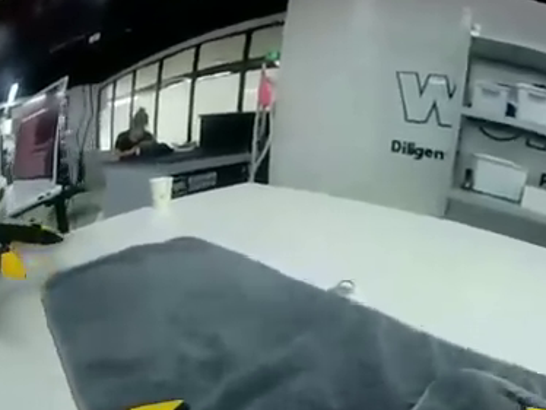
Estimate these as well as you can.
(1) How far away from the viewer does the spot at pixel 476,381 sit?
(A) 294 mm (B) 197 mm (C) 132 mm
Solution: B
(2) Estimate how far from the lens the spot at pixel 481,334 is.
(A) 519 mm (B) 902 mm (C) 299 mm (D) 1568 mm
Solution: C
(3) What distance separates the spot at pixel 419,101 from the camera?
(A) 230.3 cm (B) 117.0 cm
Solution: A
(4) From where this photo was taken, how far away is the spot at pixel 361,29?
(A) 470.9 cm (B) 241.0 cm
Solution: B
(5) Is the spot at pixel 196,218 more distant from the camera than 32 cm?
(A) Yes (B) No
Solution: A
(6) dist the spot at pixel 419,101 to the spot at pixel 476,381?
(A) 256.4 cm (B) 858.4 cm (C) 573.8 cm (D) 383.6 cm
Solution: A
